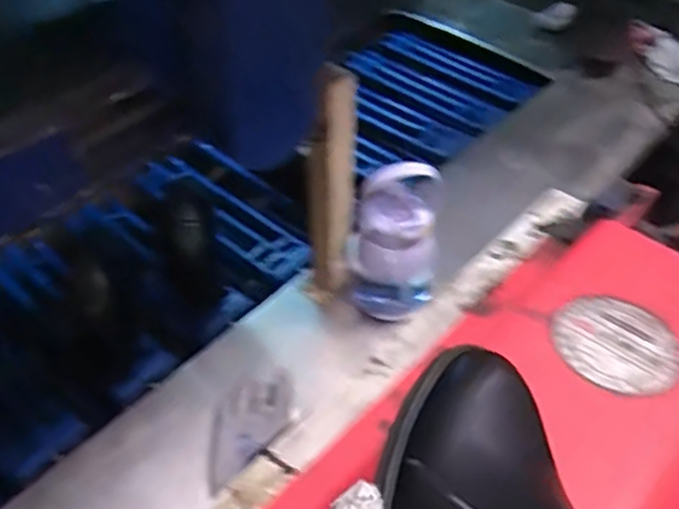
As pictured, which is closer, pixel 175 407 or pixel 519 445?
pixel 519 445

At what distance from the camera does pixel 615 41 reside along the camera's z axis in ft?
5.075

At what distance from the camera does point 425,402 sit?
34.2 centimetres

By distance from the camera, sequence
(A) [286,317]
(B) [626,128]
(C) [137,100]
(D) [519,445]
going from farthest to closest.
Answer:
(B) [626,128] > (A) [286,317] > (C) [137,100] > (D) [519,445]

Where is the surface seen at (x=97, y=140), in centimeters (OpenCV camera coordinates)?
(-20.3, -9.6, 56.1)

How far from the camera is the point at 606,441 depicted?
48.1cm

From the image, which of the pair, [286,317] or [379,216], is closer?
[379,216]

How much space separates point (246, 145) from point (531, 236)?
14.65 inches

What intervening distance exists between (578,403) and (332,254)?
0.449 meters

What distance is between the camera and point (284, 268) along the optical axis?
101.4 centimetres

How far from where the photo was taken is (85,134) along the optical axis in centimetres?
54.7

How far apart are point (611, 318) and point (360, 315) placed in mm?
441

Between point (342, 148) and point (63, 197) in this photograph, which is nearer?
point (63, 197)

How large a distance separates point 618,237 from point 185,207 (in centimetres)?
63.2

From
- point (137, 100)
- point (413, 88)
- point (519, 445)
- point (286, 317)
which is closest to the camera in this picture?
point (519, 445)

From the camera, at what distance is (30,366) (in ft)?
3.395

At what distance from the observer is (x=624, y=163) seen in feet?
3.972

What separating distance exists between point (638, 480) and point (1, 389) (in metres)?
0.922

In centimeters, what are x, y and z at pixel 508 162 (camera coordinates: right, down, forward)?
(30.5, -16.7, 121.0)

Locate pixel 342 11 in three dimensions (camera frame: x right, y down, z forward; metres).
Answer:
(0.010, -0.721, 1.986)

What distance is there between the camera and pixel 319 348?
3.083 feet

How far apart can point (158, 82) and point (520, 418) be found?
409 millimetres

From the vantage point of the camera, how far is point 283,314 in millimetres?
939
